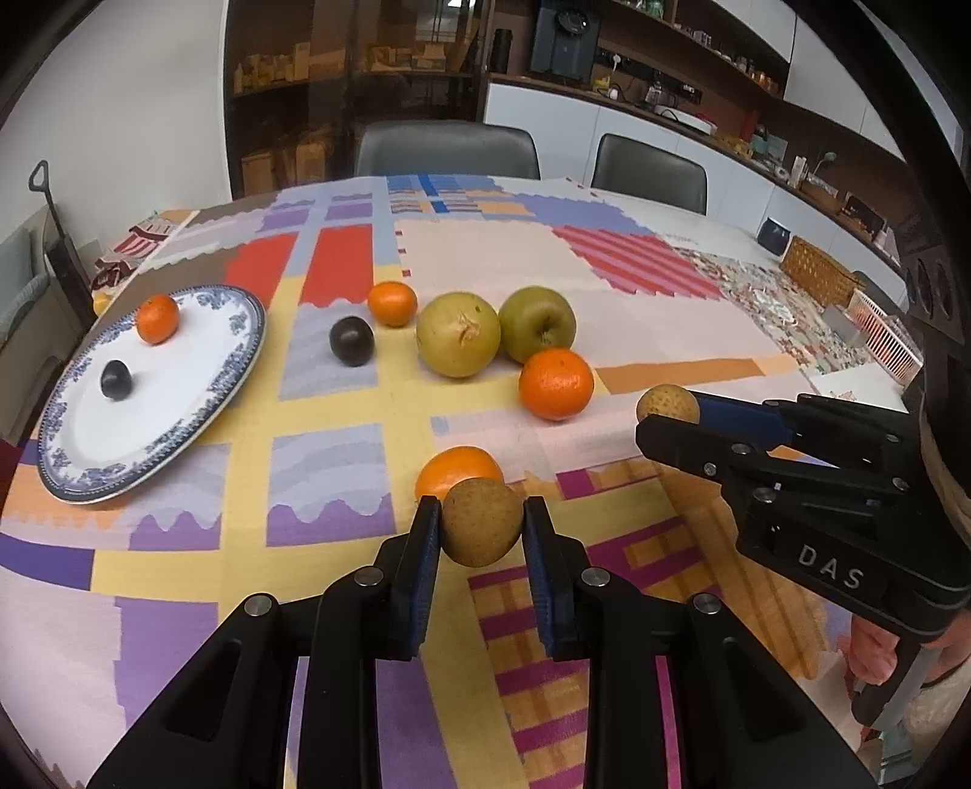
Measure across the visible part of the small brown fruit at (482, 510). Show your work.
Actual span: about 2.8 cm
Edge pixels: (480, 567), (484, 477)
Span in pixels = sqrt((484 - 480)^2 + (567 - 477)^2) = 90 px
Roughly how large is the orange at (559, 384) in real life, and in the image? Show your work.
Actual span: about 4.0 cm
Edge pixels: (519, 384), (593, 384)
Span in pixels = 593 - 519 = 74 px
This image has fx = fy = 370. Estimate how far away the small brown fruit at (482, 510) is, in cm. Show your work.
Depth = focal length * actual span / span in pixels = 370 * 2.8 / 90 = 11.5 cm
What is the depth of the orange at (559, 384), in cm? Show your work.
Depth = focal length * actual span / span in pixels = 370 * 4.0 / 74 = 20.0 cm
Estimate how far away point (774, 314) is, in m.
0.392
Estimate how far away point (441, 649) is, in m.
0.123
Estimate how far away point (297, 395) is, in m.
0.199
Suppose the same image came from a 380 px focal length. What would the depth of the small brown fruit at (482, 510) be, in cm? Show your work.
Depth = focal length * actual span / span in pixels = 380 * 2.8 / 90 = 11.8 cm
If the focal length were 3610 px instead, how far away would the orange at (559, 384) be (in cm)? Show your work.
Depth = focal length * actual span / span in pixels = 3610 * 4.0 / 74 = 195.1 cm
